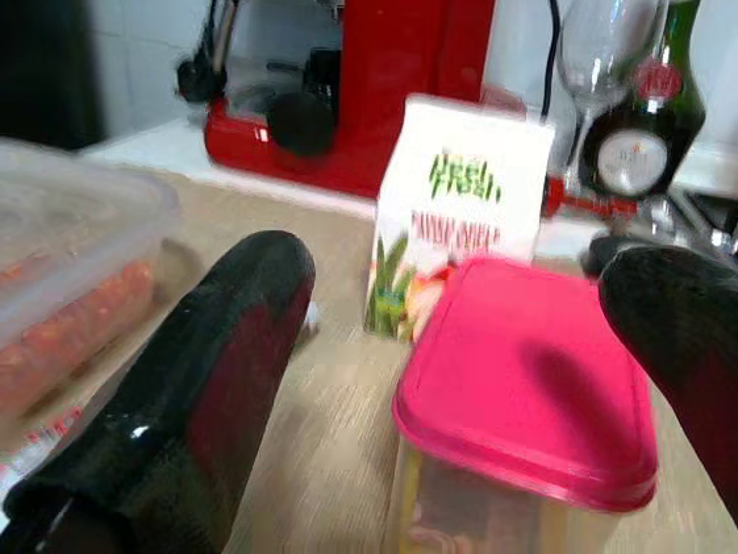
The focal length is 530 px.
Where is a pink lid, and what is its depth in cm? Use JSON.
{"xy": [521, 390], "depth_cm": 12.7}
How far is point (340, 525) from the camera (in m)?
0.16
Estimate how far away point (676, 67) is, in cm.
42.3
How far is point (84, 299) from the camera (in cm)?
19.0
